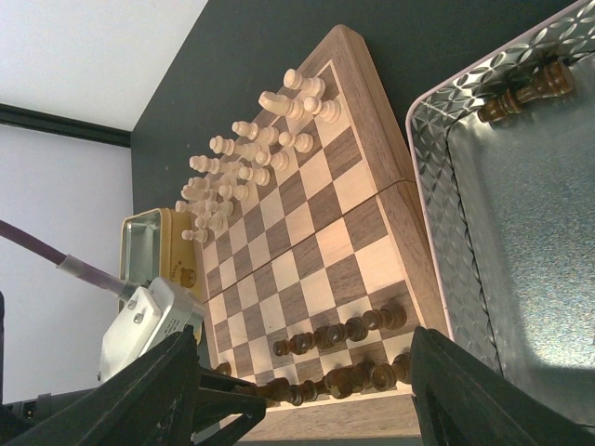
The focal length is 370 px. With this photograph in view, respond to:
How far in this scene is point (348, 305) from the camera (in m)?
0.252

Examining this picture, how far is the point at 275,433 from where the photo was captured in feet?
1.000

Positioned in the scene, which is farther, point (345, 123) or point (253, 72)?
point (253, 72)

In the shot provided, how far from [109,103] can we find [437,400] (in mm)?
839

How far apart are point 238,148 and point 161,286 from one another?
0.169 m

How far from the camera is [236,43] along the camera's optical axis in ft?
1.483

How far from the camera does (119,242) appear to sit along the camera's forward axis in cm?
77.4

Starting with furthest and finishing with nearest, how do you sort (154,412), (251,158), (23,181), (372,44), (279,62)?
1. (23,181)
2. (279,62)
3. (251,158)
4. (372,44)
5. (154,412)

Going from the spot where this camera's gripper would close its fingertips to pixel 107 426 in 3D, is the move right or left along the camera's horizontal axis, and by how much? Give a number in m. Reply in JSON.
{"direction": "left", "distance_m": 0.031}

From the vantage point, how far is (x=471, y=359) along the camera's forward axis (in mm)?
73

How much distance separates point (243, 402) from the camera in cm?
25.0

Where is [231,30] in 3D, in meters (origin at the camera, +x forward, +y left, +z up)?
(0.468, 0.081, 0.251)

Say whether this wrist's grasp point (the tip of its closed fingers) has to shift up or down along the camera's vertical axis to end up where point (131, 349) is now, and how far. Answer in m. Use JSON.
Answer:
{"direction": "down", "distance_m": 0.034}

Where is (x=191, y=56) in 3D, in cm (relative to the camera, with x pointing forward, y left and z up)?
(56.8, 16.1, 26.4)

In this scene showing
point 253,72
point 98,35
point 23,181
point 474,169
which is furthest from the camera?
point 23,181

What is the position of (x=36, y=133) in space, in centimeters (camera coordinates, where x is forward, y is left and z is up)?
(74.7, 53.4, 18.8)

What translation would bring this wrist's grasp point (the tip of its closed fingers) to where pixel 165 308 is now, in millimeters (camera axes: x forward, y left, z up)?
(102, 73, -13)

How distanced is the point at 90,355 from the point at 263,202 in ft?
1.798

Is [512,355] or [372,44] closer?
[512,355]

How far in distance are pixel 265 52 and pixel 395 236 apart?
11.02 inches

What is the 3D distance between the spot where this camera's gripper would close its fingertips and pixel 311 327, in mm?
189

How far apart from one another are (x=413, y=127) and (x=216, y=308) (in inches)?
11.27

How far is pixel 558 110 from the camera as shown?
183mm

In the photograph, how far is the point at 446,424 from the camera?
7.7 centimetres

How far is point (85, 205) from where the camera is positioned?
0.757 metres

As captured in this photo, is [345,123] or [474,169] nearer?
[474,169]
